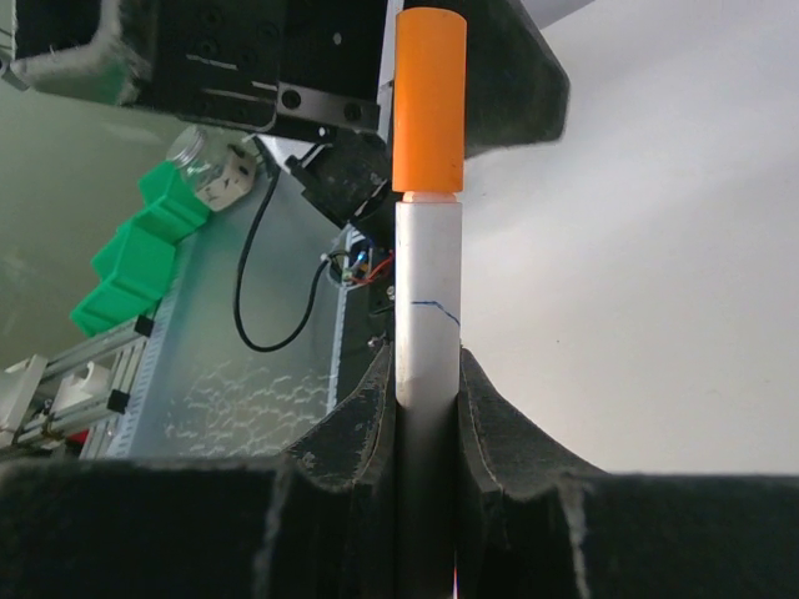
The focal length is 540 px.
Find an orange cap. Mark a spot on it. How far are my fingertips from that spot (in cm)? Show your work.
Where the fingertips would meet: pixel (428, 360), depth: about 14.9 cm
Orange cap: pixel (431, 28), depth: about 8.8 cm
Ahead = object depth - fingertip depth = 8.8 - 14.9 = -6.1 cm
Right of the fingertips: about 0.1 cm
Down from the fingertips: about -6.2 cm
Distance = sqrt(ahead^2 + right^2 + down^2) = sqrt((-6.1)^2 + 0.1^2 + (-6.2)^2) = 8.7 cm
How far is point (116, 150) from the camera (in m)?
1.506
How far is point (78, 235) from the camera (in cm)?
159.0
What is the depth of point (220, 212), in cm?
87.4
